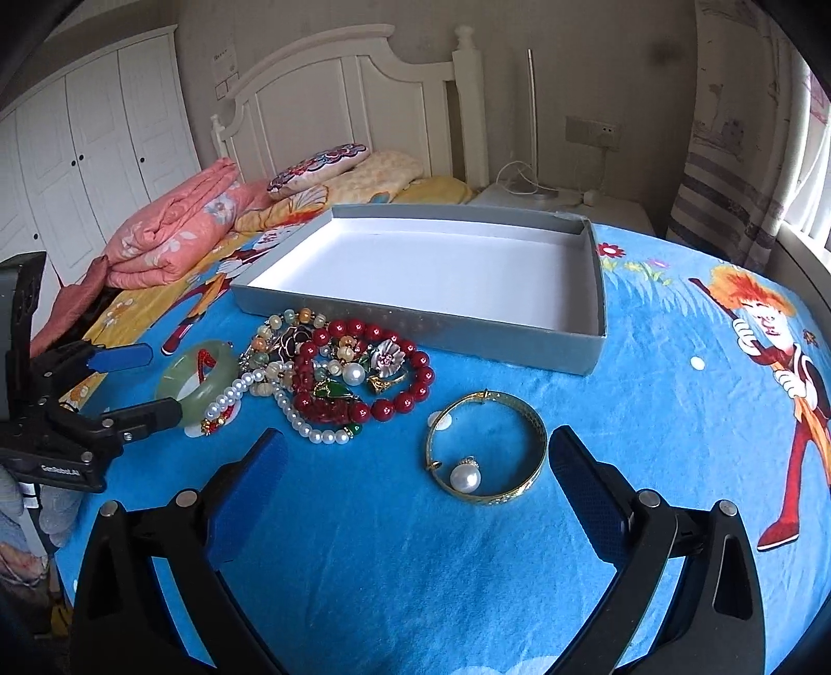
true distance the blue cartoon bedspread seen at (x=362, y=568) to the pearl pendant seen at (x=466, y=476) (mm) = 62
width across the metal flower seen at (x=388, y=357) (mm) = 19
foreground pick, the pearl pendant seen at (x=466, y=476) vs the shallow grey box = pearl pendant
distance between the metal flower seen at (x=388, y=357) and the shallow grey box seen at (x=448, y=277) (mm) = 105
